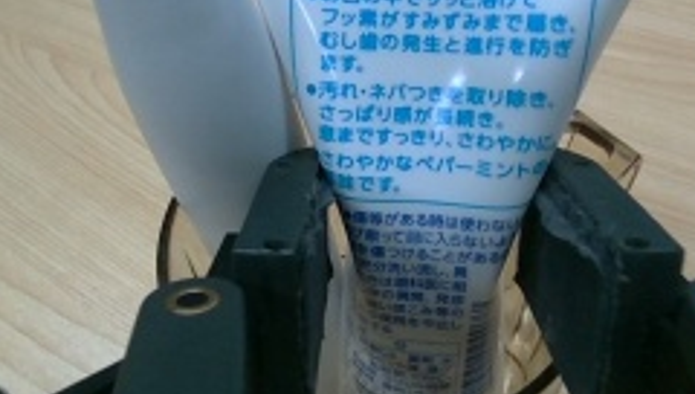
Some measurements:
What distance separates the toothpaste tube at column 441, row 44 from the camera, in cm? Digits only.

8.0

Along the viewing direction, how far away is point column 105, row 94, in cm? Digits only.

29.9

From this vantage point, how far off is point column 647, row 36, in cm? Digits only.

30.5

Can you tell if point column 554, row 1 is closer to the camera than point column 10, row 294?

yes

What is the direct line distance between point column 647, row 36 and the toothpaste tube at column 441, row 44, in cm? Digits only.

27.1

